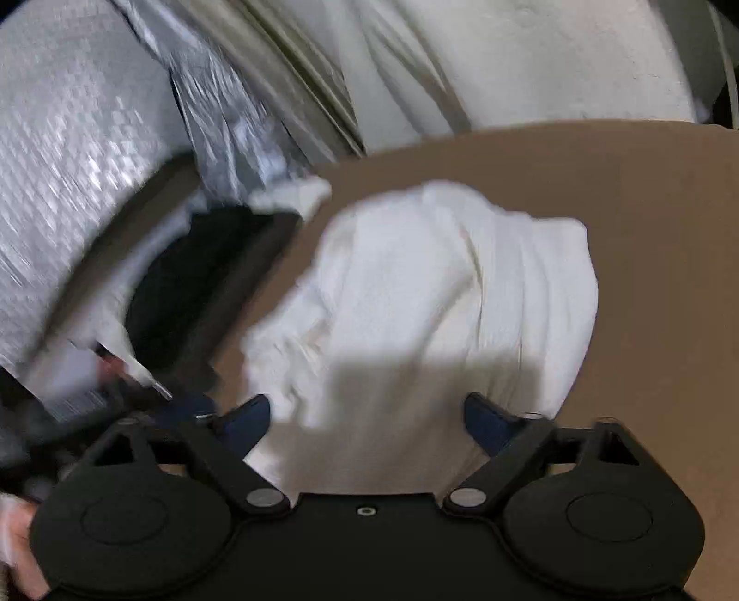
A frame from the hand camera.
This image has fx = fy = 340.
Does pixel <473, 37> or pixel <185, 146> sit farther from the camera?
pixel <185, 146>

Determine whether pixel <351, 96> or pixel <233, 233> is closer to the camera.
pixel <233, 233>

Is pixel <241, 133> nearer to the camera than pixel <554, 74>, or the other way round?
pixel <554, 74>

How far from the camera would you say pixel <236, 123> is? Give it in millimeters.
1014

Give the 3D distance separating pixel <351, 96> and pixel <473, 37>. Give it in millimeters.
435

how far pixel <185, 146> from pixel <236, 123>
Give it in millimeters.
203

